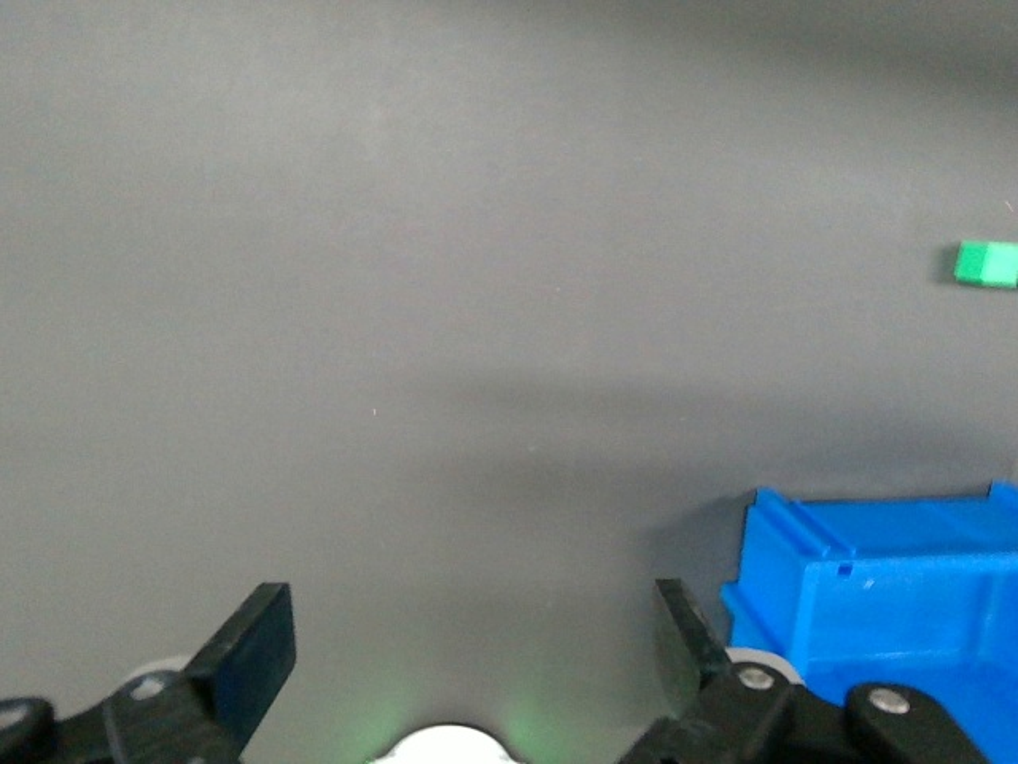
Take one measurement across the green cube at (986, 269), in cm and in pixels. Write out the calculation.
Real size ≈ 4.0 cm
Edge pixels: (986, 242), (986, 285)
Apparent size = 285 − 242 = 43 px
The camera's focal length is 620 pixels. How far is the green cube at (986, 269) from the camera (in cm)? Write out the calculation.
Depth = focal length × real size / apparent size = 620 × 4.0 / 43 = 57.7 cm
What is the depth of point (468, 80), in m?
0.53
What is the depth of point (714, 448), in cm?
63.7
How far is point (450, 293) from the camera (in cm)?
57.4
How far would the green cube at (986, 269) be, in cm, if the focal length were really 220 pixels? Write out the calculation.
Depth = focal length × real size / apparent size = 220 × 4.0 / 43 = 20.5 cm
